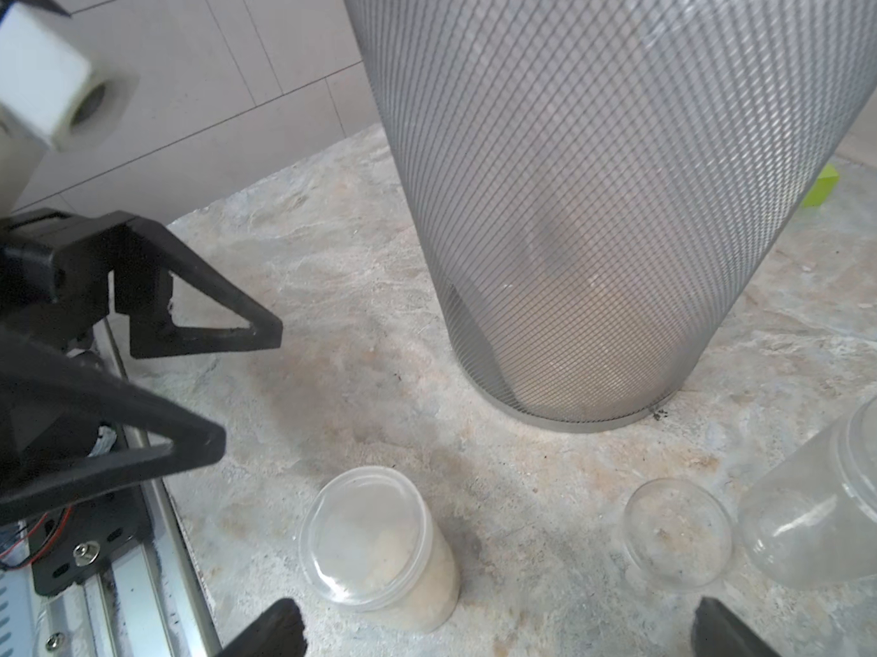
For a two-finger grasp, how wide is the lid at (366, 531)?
2.2 inches.
